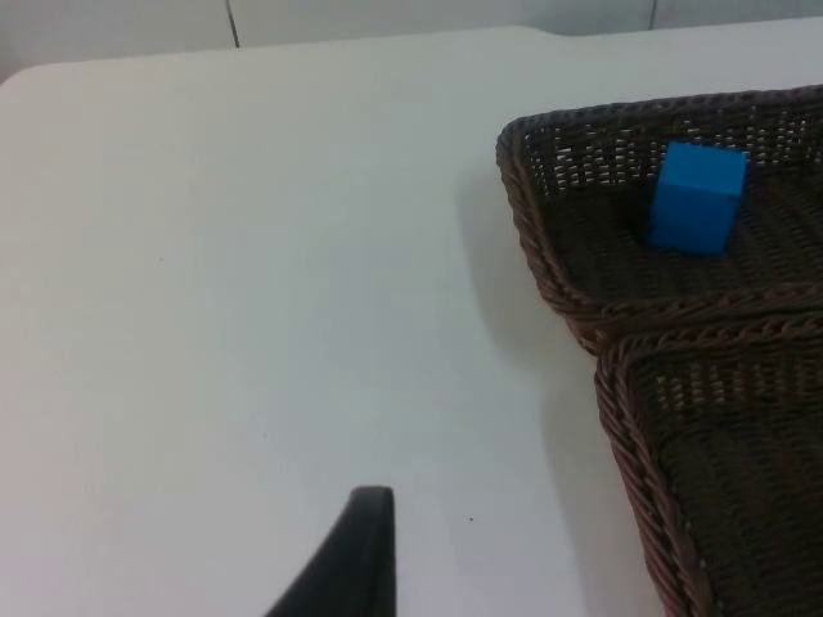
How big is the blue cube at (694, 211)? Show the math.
Real size ~ 6.7 cm
Edge pixels: (687, 251), (707, 147)
Size in the image = sqrt((707 - 687)**2 + (251 - 147)**2) = 106 px
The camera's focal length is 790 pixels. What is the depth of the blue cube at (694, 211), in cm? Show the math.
Distance from the camera = focal length * real size / size in the image = 790 * 6.7 / 106 = 49.9 cm
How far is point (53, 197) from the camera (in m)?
0.61
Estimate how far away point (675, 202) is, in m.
0.50
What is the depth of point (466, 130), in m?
0.65
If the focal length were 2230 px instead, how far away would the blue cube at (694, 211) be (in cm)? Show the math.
Distance from the camera = focal length * real size / size in the image = 2230 * 6.7 / 106 = 141.0 cm
